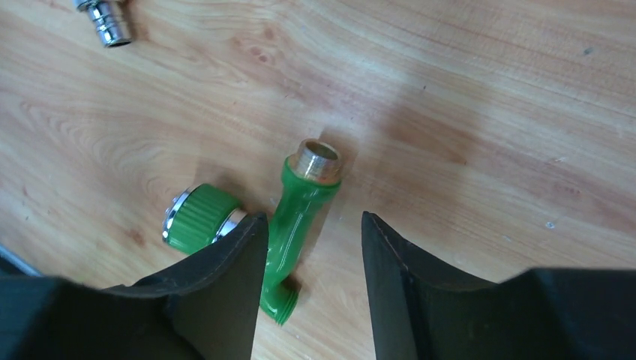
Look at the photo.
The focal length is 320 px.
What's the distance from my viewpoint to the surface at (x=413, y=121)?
The depth is 5.4 in.
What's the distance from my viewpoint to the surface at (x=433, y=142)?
The depth is 5.3 in.
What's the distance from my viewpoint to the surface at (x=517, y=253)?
The depth is 5.4 in.
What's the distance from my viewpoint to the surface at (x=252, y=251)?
The depth is 4.4 in.
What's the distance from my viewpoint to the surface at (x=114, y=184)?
The depth is 8.9 in.
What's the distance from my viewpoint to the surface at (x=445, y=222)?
The depth is 5.7 in.
